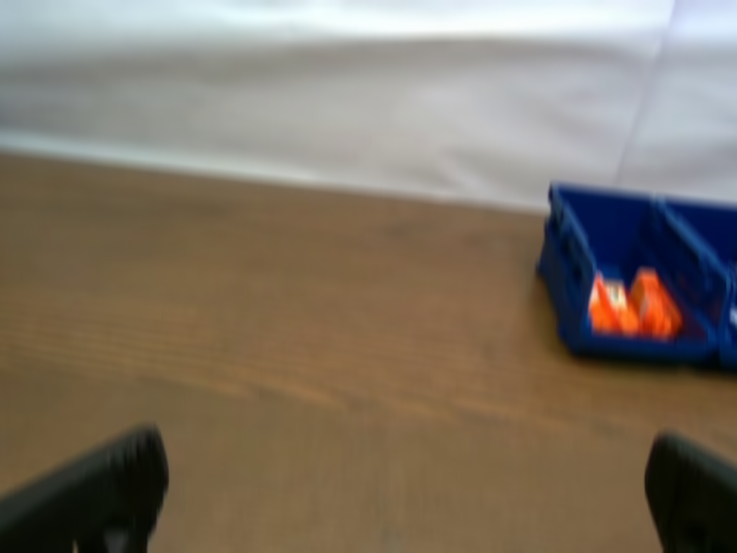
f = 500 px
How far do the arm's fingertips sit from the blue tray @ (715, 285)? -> 34.0 cm in a straight line.
